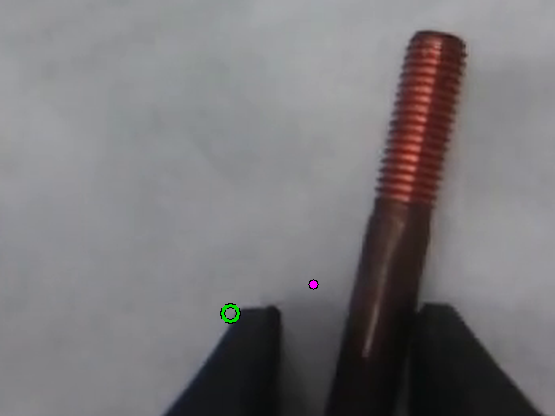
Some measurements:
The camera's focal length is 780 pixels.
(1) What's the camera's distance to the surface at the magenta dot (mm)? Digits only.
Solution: 129
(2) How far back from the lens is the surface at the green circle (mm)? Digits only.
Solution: 132
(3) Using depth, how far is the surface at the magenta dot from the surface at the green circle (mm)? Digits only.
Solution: 15
